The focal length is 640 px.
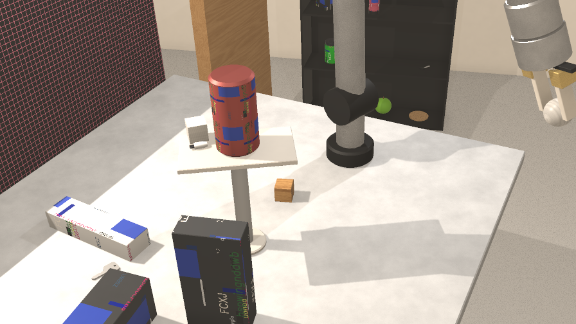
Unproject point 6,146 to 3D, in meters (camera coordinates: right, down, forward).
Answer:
(-0.551, -0.030, 1.258)

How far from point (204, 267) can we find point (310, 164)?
456 mm

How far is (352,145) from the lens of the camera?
124.2cm

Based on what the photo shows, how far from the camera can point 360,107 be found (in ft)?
3.90

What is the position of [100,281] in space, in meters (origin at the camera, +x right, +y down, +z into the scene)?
(-0.265, 0.169, 0.909)

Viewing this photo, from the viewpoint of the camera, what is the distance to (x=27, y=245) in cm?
109.6

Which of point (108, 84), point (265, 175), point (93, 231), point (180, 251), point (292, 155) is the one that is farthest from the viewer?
point (108, 84)

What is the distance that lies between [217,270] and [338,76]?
47.5 cm

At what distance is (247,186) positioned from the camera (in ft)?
3.30

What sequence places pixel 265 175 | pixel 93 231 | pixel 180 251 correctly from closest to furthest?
pixel 180 251 < pixel 93 231 < pixel 265 175

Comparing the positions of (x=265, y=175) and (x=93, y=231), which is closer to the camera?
(x=93, y=231)

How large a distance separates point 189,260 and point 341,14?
50.9 centimetres

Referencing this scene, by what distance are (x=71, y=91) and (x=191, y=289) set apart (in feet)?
2.21

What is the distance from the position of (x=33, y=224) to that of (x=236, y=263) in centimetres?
48.6

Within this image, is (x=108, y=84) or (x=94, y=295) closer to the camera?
(x=94, y=295)

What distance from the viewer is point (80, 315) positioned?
2.811 ft

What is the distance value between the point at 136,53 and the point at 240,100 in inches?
28.70

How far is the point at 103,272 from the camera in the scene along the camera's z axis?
102.8cm

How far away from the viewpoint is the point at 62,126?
1.38 m

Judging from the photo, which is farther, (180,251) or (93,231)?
(93,231)

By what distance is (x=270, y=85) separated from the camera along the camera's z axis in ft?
8.45

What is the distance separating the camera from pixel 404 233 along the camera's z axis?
1.08 m

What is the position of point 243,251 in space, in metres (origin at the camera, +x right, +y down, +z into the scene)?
(-0.058, 0.116, 0.840)
